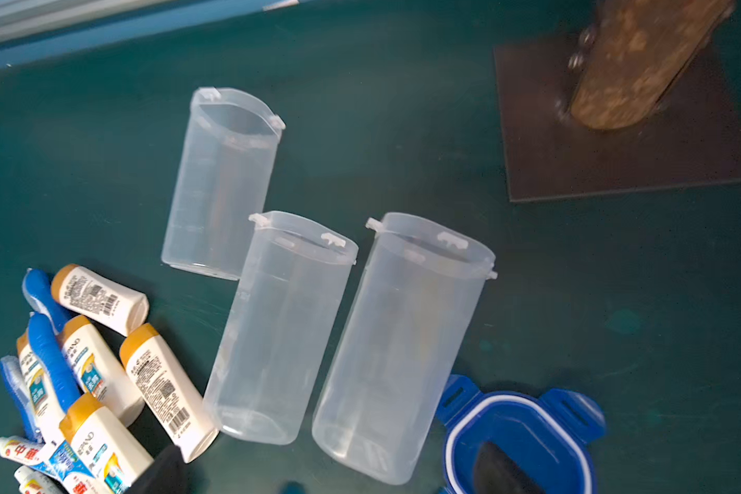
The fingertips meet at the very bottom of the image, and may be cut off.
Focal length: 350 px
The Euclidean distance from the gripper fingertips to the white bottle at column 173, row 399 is 9.5 inches.
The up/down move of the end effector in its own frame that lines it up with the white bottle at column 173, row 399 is 5.3 inches down.
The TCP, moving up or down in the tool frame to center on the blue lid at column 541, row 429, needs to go 4.0 inches down.
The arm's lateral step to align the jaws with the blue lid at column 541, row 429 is 5.6 inches right.
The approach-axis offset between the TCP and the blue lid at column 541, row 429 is 3.9 inches.
